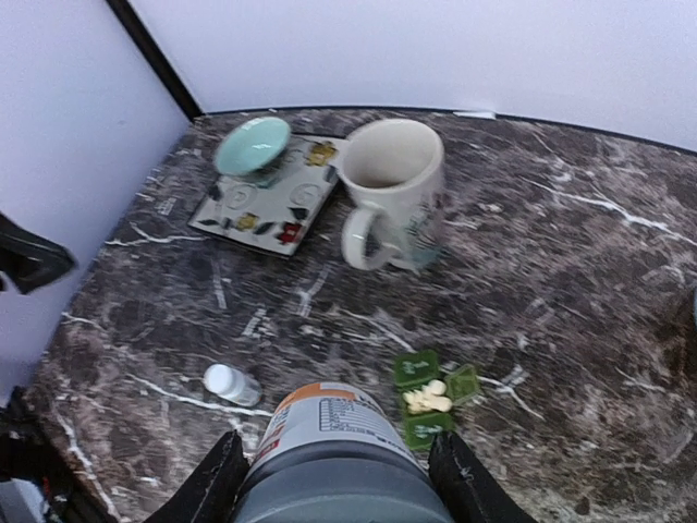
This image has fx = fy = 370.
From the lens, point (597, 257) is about thirty-four centimetres away.
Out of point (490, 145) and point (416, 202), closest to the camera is point (416, 202).
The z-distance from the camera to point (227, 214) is fifty-three centimetres.
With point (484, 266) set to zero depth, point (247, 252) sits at eleven centimetres.
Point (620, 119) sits forty centimetres from the camera.
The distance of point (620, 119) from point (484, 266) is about thirty-three centimetres.
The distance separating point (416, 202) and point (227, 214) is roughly thirty-two centimetres.
